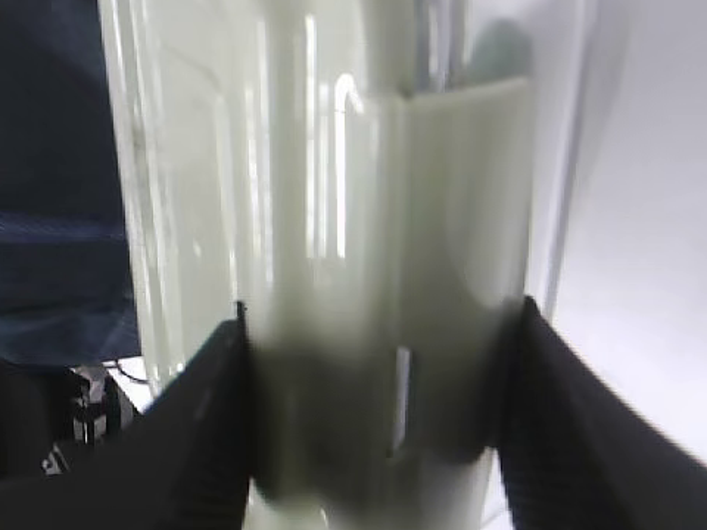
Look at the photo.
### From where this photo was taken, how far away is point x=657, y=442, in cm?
8.1 centimetres

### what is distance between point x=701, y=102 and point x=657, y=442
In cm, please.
16.9 centimetres

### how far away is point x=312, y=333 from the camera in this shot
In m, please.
0.094 metres

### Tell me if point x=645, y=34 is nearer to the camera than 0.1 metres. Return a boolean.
false

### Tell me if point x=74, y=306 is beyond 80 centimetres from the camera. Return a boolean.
false

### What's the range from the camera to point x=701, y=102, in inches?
8.5 inches

